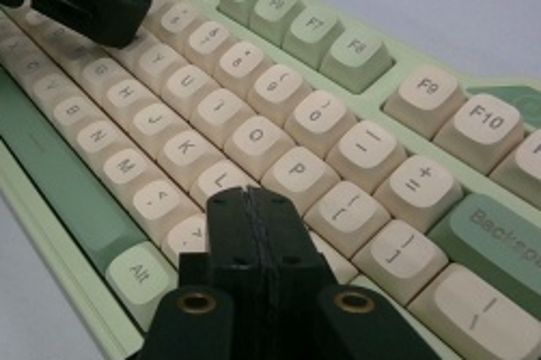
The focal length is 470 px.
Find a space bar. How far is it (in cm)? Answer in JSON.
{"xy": [104, 231], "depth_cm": 14.7}
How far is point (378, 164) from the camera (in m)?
0.135
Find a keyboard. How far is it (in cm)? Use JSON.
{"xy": [468, 184], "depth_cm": 13.0}
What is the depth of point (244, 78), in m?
0.165
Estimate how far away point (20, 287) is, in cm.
17.3
